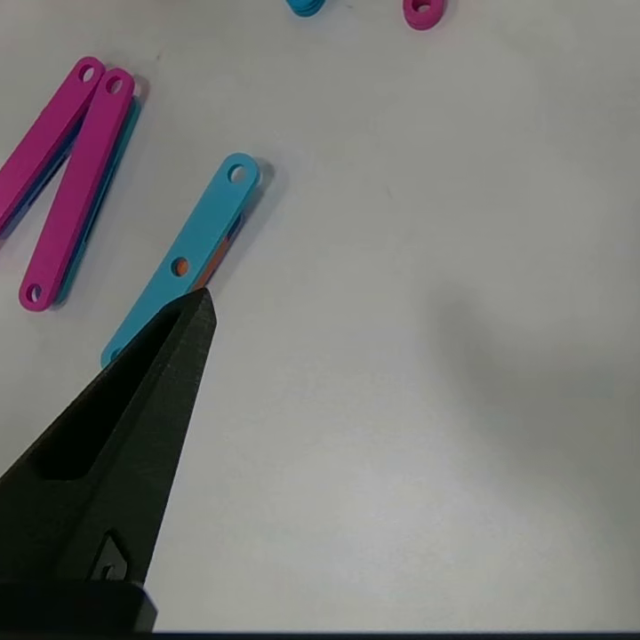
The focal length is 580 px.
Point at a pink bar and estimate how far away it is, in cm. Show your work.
Location: (108, 109)
Edge pixels: (32, 311), (122, 70)
Span in pixels = √((122 − 32)² + (311 − 70)²) = 257 px
Actual span ≈ 12.8 cm
Depth = focal length × actual span ÷ span in pixels = 580 × 12.8 ÷ 257 = 28.9 cm
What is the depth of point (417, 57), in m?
0.263
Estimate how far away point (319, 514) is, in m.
0.240
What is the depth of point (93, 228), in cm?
29.5
